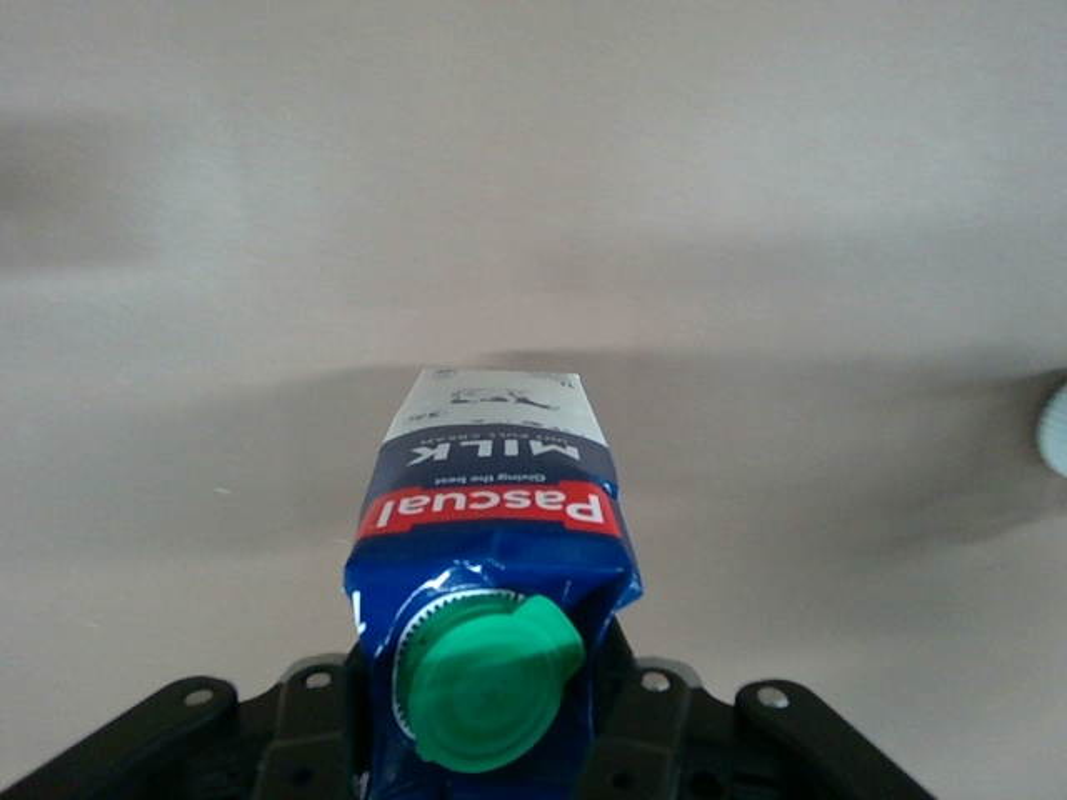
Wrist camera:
> Considering only width, is the green cap at pixel x=484, y=670 too wide to pass between fingers opened to 0.076 metres? (Y/N)
N
> Relative to the green cap at pixel x=484, y=670, where is the dark blue milk carton at pixel x=490, y=570 along the camera's left/right, up/down and forward/back axes?
0.001 metres to the right, then 0.017 metres up, then 0.007 metres forward
